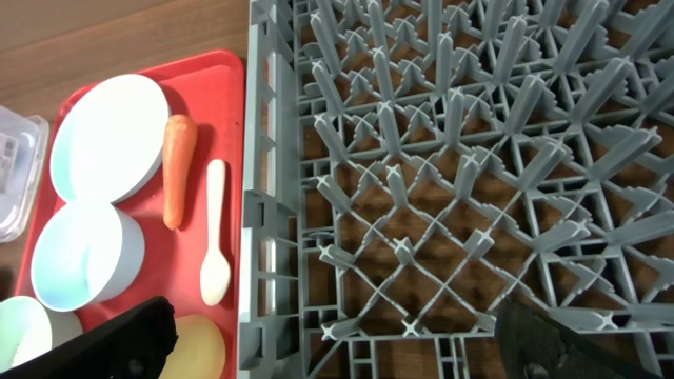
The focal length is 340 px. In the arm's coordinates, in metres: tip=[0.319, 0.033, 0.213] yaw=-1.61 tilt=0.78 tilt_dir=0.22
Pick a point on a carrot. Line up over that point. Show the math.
Carrot: pixel (181, 126)
Where the gripper would land: (394, 307)
Error right in the image ≈ -0.227 m
Error up in the image ≈ 0.189 m
Image right, in the arm's axes = (cos(yaw), sin(yaw)) = (cos(-1.61), sin(-1.61)) = (-0.039, -0.999)
Image up, in the arm's axes = (-sin(yaw), cos(yaw)) = (0.999, -0.039)
Move = error right × image right + error up × image up = -0.227 × (-0.039, -0.999) + 0.189 × (0.999, -0.039) = (0.198, 0.219) m
Target = tip + move = (0.319, 0.033) + (0.198, 0.219) = (0.517, 0.252) m
Distance to move = √(0.198² + 0.219²) = 0.295 m
Lined up before moving (within 0.02 m)? 0.295 ≥ 0.02, so no
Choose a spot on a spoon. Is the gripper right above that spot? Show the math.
Spoon: pixel (216, 272)
Where the gripper would land: (394, 307)
Error right in the image ≈ -0.175 m
Error up in the image ≈ 0.031 m
Image right, in the arm's axes = (cos(yaw), sin(yaw)) = (cos(-1.61), sin(-1.61)) = (-0.039, -0.999)
Image up, in the arm's axes = (-sin(yaw), cos(yaw)) = (0.999, -0.039)
Move = error right × image right + error up × image up = -0.175 × (-0.039, -0.999) + 0.031 × (0.999, -0.039) = (0.038, 0.174) m
Target = tip + move = (0.319, 0.033) + (0.038, 0.174) = (0.357, 0.207) m
Distance to move = √(0.038² + 0.174²) = 0.178 m
Lined up (within 0.02 m)? 0.178 ≥ 0.02, so no
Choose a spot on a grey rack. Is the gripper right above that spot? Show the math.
Grey rack: pixel (565, 90)
Where the gripper would land: (394, 307)
Error right in the image ≈ 0.161 m
Error up in the image ≈ 0.184 m
Image right, in the arm's axes = (cos(yaw), sin(yaw)) = (cos(-1.61), sin(-1.61)) = (-0.039, -0.999)
Image up, in the arm's axes = (-sin(yaw), cos(yaw)) = (0.999, -0.039)
Move = error right × image right + error up × image up = 0.161 × (-0.039, -0.999) + 0.184 × (0.999, -0.039) = (0.178, -0.168) m
Target = tip + move = (0.319, 0.033) + (0.178, -0.168) = (0.497, -0.135) m
Distance to move = √(0.178² + (-0.168)²) = 0.245 m
Lined up (within 0.02 m)? 0.245 ≥ 0.02, so no
